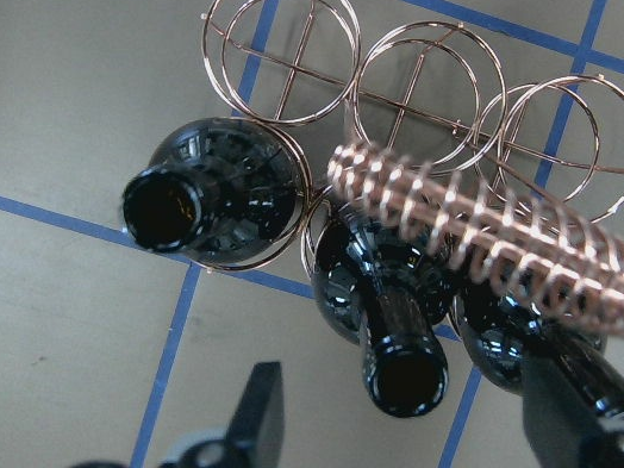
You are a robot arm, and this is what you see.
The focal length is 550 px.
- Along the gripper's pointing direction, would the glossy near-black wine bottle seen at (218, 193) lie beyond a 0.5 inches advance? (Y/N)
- Y.
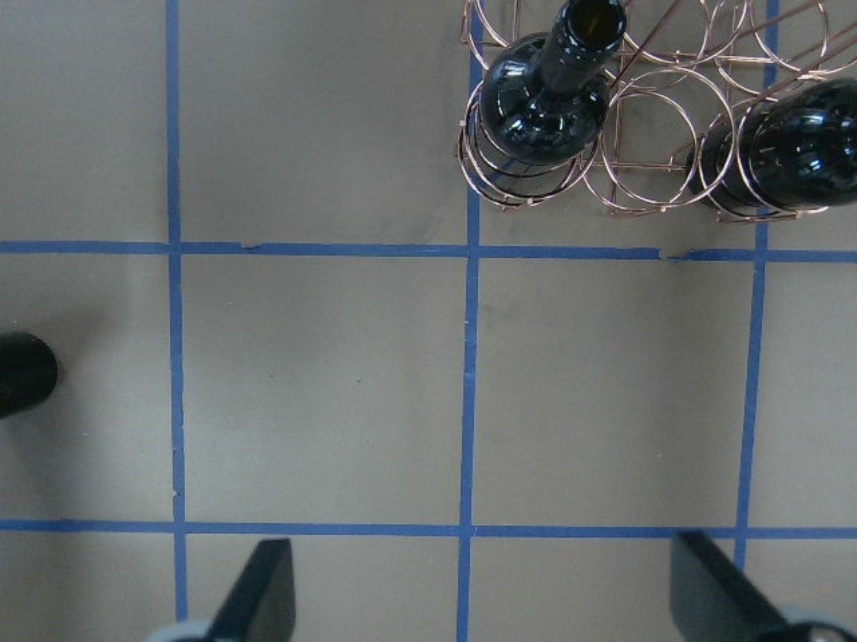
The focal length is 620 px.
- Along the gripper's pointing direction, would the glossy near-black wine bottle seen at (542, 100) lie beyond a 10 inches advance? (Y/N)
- N.
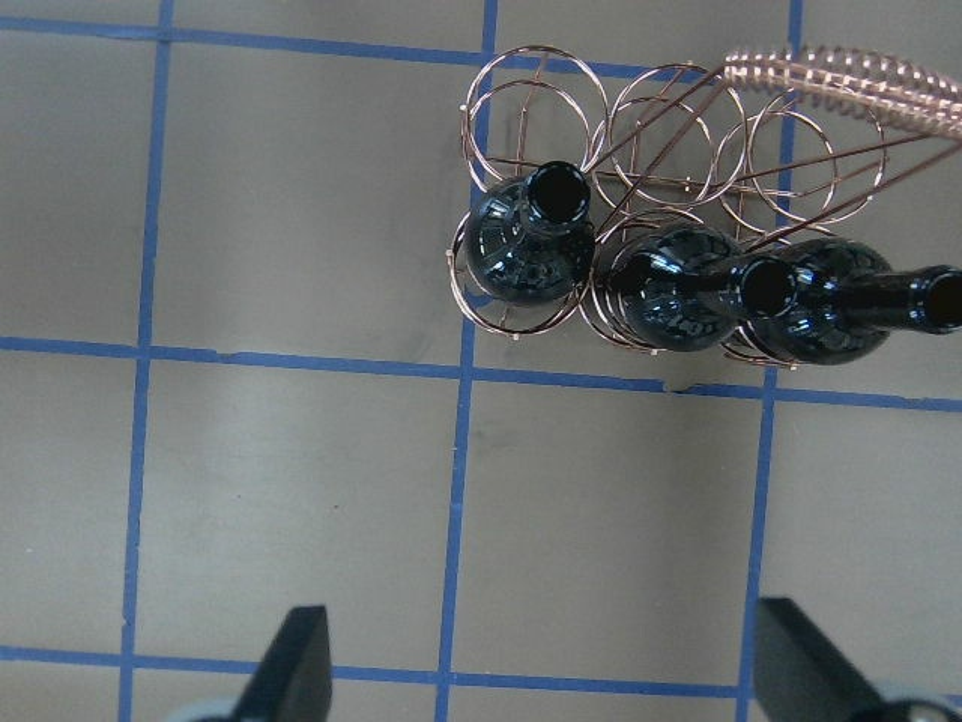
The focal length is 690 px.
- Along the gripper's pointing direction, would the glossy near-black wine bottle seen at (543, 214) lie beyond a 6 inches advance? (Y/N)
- N.
